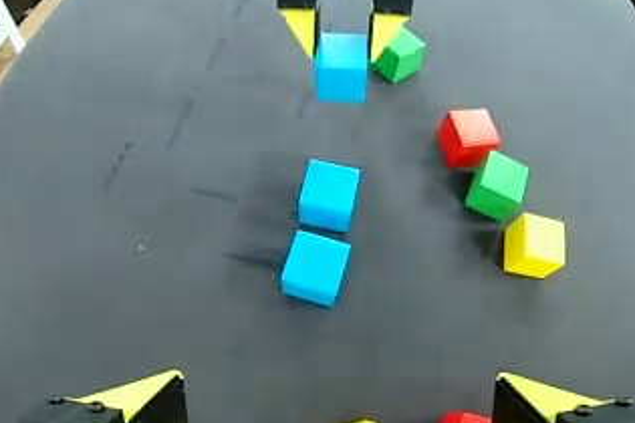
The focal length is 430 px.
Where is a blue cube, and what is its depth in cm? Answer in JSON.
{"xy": [315, 256], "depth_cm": 22.6}
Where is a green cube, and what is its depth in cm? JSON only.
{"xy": [494, 196], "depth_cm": 25.5}
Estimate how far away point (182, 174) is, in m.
0.271
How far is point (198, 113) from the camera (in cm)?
29.2
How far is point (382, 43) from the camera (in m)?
0.228
